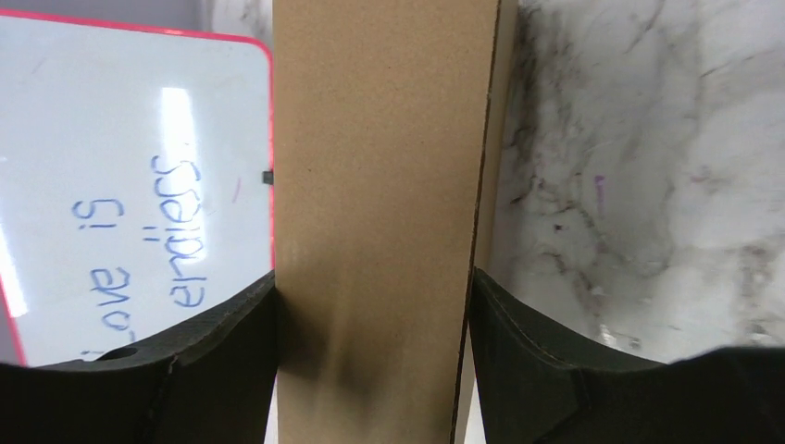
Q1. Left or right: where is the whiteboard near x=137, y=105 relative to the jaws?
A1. left

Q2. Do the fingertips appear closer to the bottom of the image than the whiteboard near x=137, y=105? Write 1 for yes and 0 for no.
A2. 1

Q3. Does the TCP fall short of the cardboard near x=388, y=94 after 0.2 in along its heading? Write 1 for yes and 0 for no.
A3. 1

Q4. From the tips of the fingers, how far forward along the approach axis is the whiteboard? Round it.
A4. approx. 10 in

